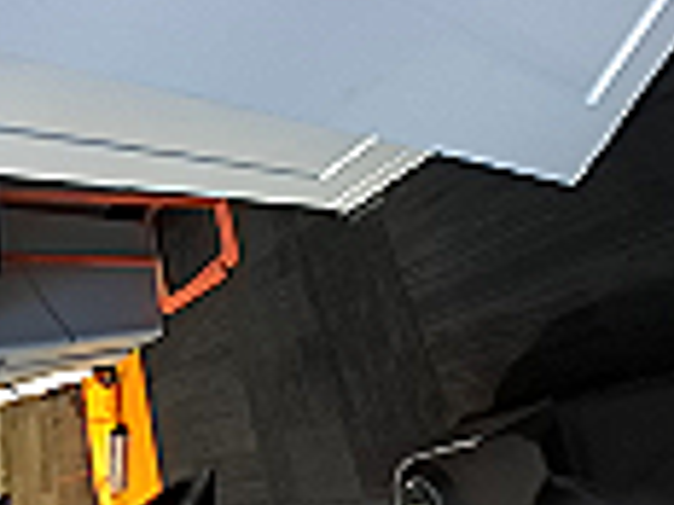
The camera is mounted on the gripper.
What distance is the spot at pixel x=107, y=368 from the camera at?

The spot at pixel x=107, y=368 sits about 77.4in away.

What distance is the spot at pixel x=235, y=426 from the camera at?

The spot at pixel x=235, y=426 sits about 55.9in away.

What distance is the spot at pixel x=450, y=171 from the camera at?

The spot at pixel x=450, y=171 sits about 38.8in away.

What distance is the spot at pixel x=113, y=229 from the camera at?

The spot at pixel x=113, y=229 sits about 66.0in away.

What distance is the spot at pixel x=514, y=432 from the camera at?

The spot at pixel x=514, y=432 sits about 24.5in away.

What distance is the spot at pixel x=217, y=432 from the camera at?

The spot at pixel x=217, y=432 sits about 58.3in away.

